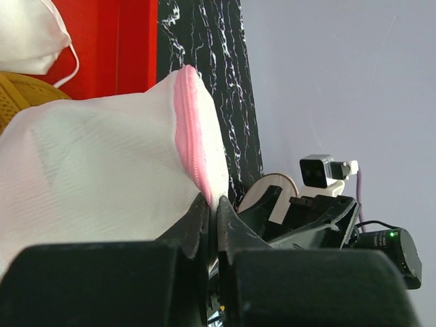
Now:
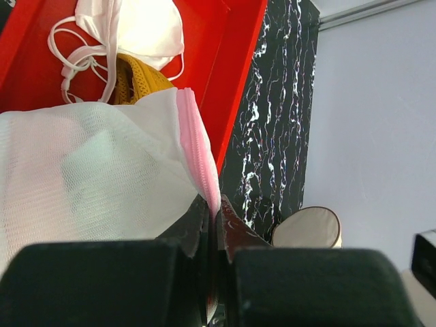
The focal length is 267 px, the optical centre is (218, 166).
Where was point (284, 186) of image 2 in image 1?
[239, 155]
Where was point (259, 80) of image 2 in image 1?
[181, 50]
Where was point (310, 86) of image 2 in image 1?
[243, 42]
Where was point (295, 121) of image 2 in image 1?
[234, 85]
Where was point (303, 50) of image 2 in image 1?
[224, 4]
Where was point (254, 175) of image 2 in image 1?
hidden
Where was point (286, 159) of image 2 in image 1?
[234, 127]
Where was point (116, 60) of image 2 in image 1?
out of view
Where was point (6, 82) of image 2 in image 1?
out of view
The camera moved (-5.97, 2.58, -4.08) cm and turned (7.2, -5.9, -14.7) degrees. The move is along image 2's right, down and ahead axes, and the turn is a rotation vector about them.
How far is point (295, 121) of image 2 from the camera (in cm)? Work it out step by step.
Match in image 1: (234, 85)
Lens distortion: small
With the camera's turn undone = (234, 85) rotated by (-7.2, 5.9, 14.7) degrees = (276, 129)
Shift in x = 276 - 295 = -19 px
Pixels from centre = 276 - 218 = 58 px
Depth = (focal length · move right - pixels from centre · move ahead) / shift = (267 · (-5.97) - 58 · (-4.08)) / (-19) = (-1593.99 - (-236.64)) / (-19) = -1357.35 / (-19) = 71.4 cm
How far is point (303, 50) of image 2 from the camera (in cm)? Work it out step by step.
Match in image 1: (224, 4)
Lens distortion: small
With the camera's turn undone = (224, 4) rotated by (-7.2, 5.9, 14.7) degrees = (285, 54)
Shift in x = 285 - 303 = -18 px
Pixels from centre = 285 - 218 = 67 px
Depth = (focal length · move right - pixels from centre · move ahead) / shift = (267 · (-5.97) - 67 · (-4.08)) / (-18) = (-1593.99 - (-273.36)) / (-18) = -1320.63 / (-18) = 73.4 cm
